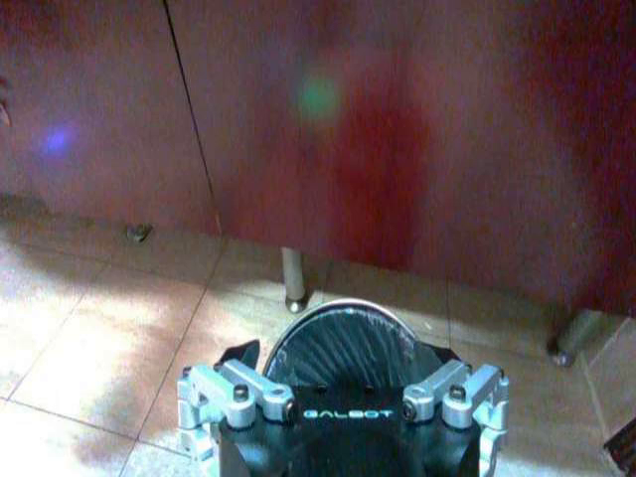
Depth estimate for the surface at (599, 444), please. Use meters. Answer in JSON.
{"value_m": 0.609}
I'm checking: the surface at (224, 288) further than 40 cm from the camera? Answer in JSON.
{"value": true}
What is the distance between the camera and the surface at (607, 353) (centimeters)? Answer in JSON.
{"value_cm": 62.8}
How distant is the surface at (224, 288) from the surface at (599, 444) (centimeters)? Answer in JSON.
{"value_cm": 83.6}
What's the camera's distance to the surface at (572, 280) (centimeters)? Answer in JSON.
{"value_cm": 52.1}
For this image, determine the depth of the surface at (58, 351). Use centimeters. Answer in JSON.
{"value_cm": 75.3}
